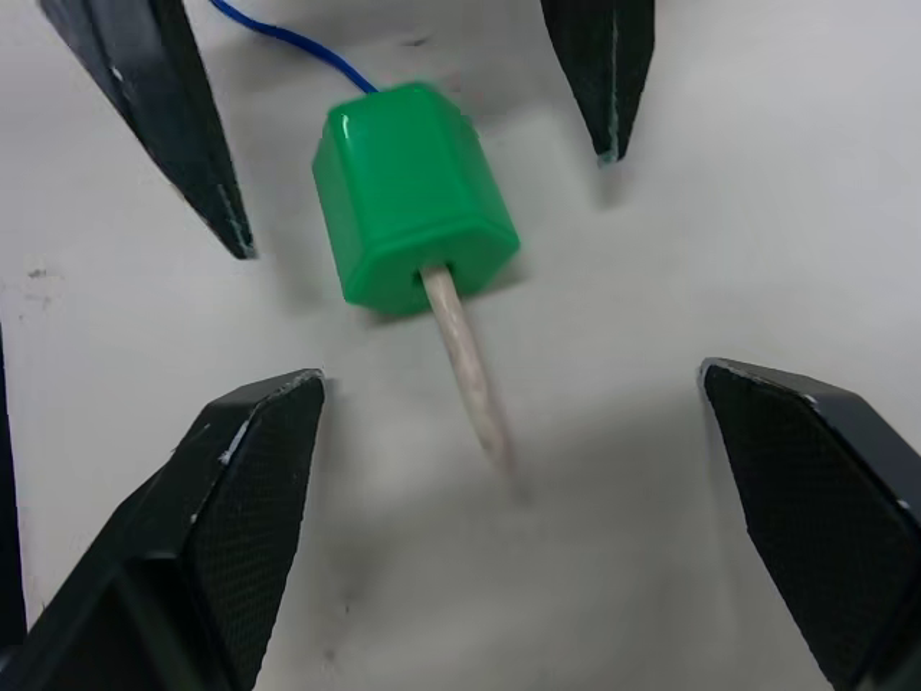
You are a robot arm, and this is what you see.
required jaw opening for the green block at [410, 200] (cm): 3
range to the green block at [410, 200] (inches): 4
